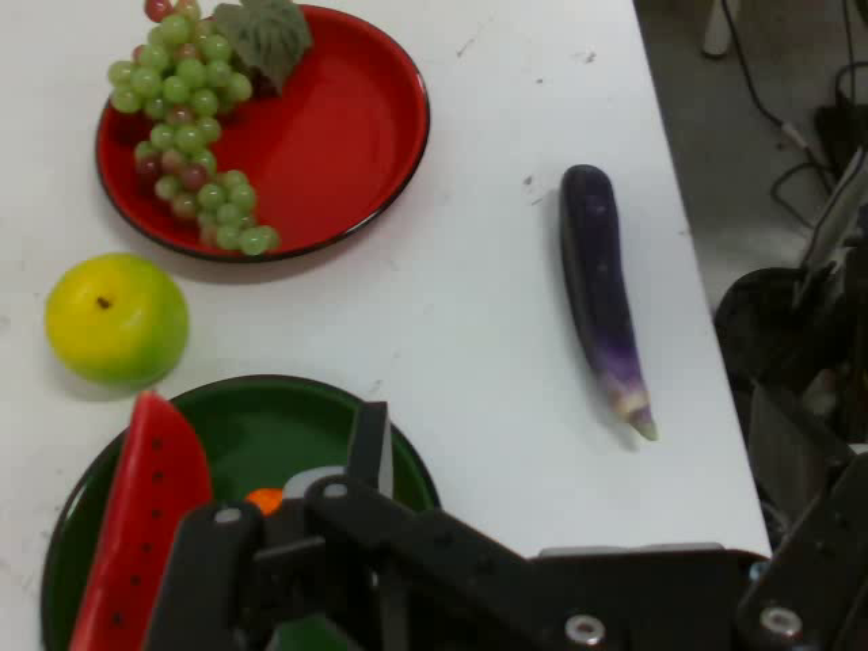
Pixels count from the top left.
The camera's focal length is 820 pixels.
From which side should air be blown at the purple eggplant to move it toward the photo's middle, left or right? right
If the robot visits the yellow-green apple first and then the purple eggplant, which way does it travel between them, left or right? right
